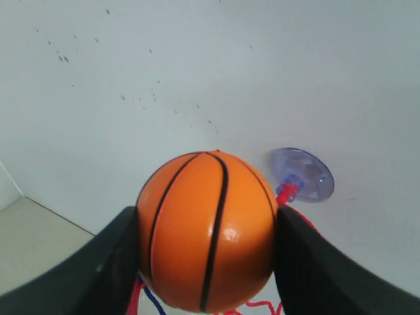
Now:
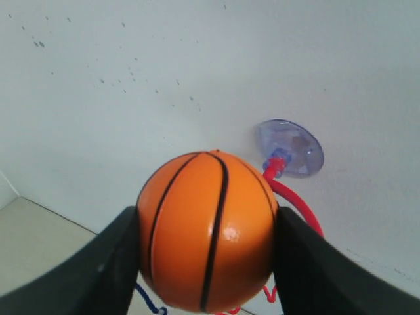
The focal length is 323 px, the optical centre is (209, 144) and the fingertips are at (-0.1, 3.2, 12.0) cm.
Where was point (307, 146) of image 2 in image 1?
[319, 174]
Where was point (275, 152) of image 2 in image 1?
[289, 178]
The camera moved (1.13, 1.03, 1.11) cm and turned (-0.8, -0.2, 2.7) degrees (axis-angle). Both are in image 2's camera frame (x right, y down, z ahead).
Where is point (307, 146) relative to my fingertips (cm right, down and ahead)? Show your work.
In image 1: (319, 174)
Lens distortion: small
Corrected for the turn = (319, 174) rotated by (0.8, 0.2, -2.7) degrees = (321, 164)
Parallax in y = 164 - 146 = 18 px
Pixels from centre = 164 - 144 = 20 px
Depth = (focal length * move down - pixels from centre * move ahead) / parallax = (323 * 1.03 - 20 * 1.11) / 18 = (332.69 - 22.2) / 18 = 310.49 / 18 = 17.2 cm
Right of the camera = (x - centre x) * depth / focal length = (307 - 209) * 17.2 / 323 = 5.2 cm
Down from the camera = (y - centre y) * depth / focal length = (146 - 144) * 17.2 / 323 = 0.1 cm
From the fingertips = (right, down, depth) - fingertips = (5.2, 0.1, 17.2) - (-0.1, 3.2, 12.0) = (5.3, -3.1, 5.2) cm
Would the fingertips close on that exact spot? no
